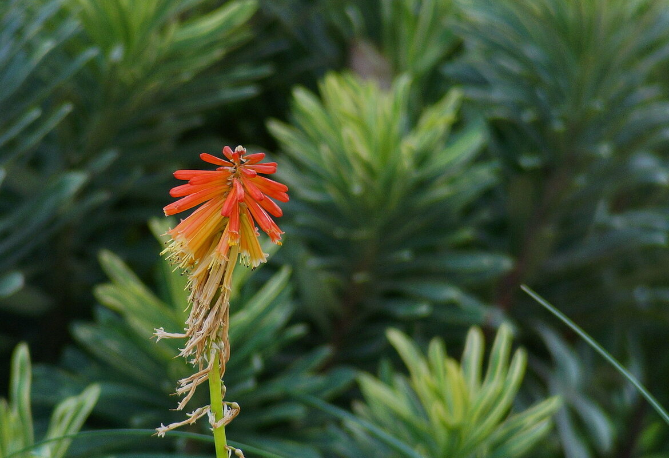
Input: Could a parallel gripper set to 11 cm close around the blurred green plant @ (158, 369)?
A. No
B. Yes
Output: A
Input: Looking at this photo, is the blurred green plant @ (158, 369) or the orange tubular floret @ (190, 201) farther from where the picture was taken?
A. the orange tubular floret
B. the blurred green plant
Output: B
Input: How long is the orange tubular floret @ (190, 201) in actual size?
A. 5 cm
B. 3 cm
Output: B
